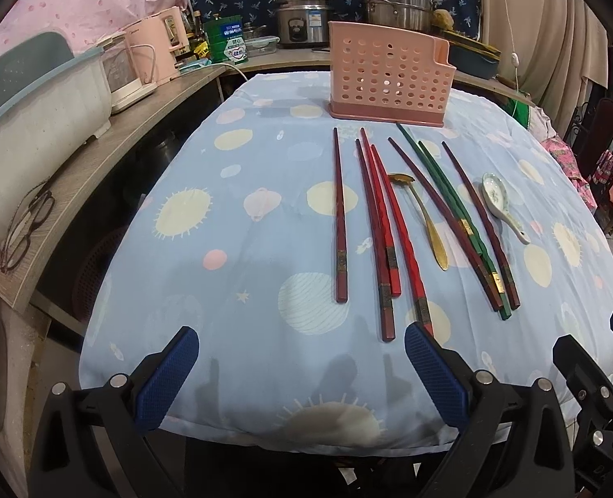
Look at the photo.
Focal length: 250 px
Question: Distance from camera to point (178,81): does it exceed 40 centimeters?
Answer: yep

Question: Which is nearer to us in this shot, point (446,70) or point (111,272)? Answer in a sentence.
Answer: Looking at point (446,70) and point (111,272), the camera sits closer to point (111,272).

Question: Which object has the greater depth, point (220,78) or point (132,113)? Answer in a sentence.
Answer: As for point (220,78) and point (132,113), the farther away is point (220,78).

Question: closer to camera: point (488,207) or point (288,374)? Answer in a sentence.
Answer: Depth-wise, of point (488,207) and point (288,374), the nearer is point (288,374).

